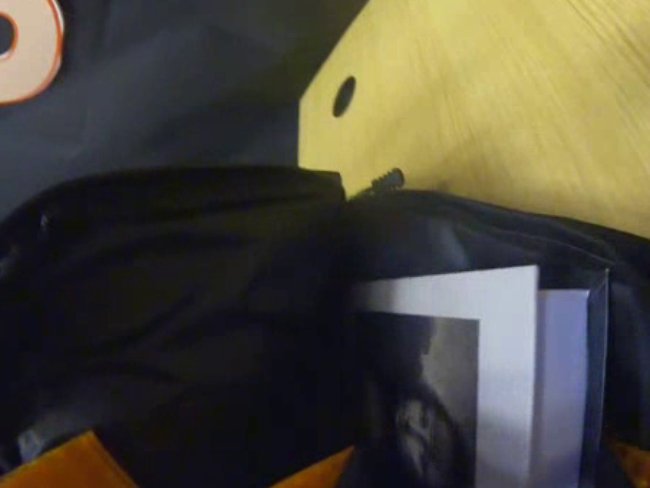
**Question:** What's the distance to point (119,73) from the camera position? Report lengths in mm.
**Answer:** 559mm

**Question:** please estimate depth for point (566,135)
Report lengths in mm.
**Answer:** 204mm

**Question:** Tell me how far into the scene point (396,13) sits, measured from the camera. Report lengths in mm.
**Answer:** 428mm

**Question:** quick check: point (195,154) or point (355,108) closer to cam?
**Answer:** point (355,108)

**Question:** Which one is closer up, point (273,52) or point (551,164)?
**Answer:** point (551,164)

